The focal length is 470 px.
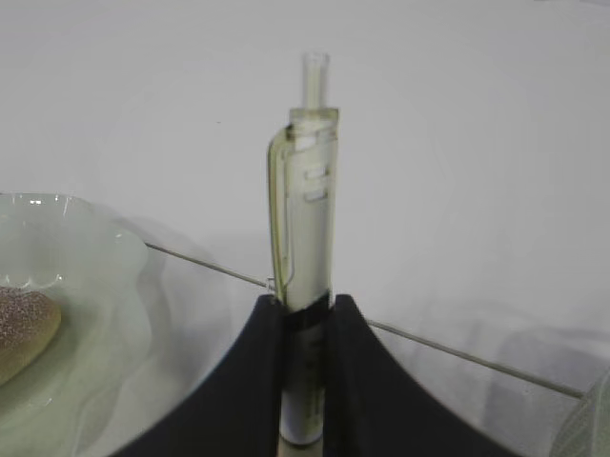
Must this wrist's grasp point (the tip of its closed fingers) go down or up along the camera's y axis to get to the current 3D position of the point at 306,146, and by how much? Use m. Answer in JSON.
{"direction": "up", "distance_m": 0.039}

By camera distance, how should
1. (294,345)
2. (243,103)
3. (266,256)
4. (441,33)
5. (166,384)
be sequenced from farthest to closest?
(441,33)
(243,103)
(266,256)
(166,384)
(294,345)

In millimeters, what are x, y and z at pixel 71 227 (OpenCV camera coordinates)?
(-174, 12, 347)

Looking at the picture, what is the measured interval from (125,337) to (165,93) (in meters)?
0.312

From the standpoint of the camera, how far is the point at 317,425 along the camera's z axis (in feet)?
0.391

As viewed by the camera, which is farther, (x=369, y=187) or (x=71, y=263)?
(x=369, y=187)

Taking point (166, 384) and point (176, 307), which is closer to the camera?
point (166, 384)

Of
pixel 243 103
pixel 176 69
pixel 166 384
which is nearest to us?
pixel 166 384

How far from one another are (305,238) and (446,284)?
11.09 inches

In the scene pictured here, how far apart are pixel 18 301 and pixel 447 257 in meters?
0.306

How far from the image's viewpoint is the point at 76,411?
290mm

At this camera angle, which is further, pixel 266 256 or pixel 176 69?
pixel 176 69

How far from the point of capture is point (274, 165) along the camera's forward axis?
0.105m

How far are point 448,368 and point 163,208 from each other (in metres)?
0.266

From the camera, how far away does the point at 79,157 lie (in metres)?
0.458

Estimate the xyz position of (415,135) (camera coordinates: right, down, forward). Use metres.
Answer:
(0.111, -0.076, 0.478)

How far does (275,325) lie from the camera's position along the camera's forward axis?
98 mm

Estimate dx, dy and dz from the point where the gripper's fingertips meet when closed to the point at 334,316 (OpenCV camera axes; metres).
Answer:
(0.007, -0.002, -0.018)

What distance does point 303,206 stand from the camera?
0.104 m

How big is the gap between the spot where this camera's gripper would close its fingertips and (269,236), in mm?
273

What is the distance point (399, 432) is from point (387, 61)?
1.817ft

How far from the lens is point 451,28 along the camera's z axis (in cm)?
61.9

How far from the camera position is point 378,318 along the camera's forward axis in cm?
34.2

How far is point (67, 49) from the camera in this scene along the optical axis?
0.588 metres

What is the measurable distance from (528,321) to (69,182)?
0.405m

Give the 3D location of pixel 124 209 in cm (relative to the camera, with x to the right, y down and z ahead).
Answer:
(-16.0, 0.0, 41.3)

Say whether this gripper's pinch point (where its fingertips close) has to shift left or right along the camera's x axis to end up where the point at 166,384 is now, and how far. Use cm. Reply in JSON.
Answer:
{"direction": "left", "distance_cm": 9.1}
